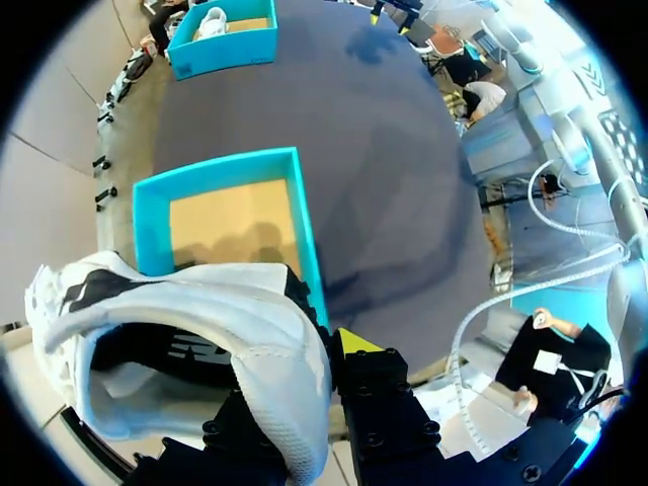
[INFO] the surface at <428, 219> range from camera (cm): 54.2
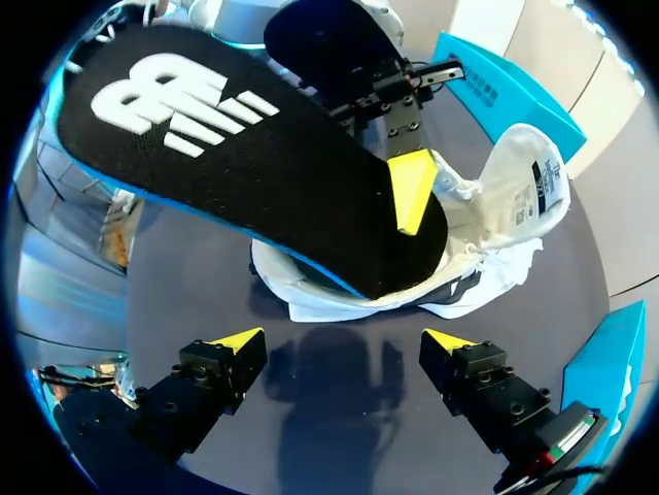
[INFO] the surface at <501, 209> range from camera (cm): 12.0
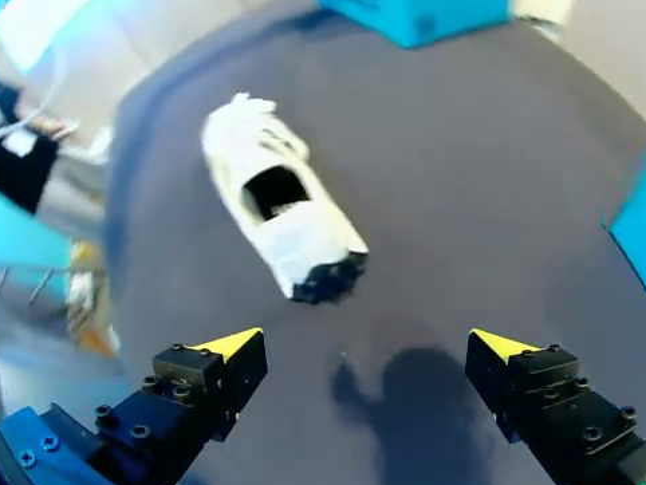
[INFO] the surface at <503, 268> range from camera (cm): 23.7
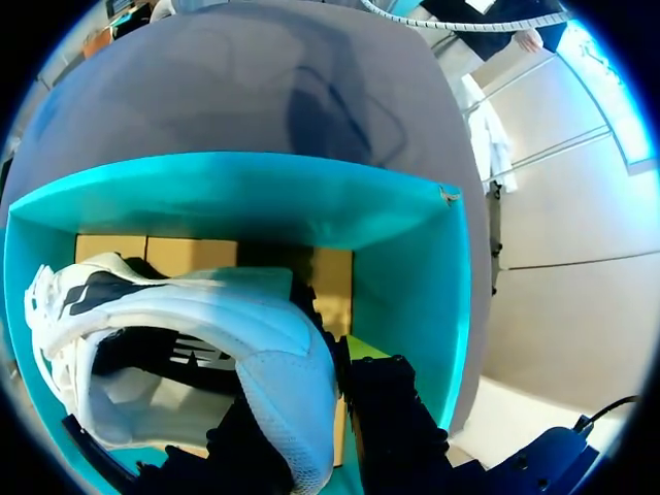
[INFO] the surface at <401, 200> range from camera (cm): 8.5
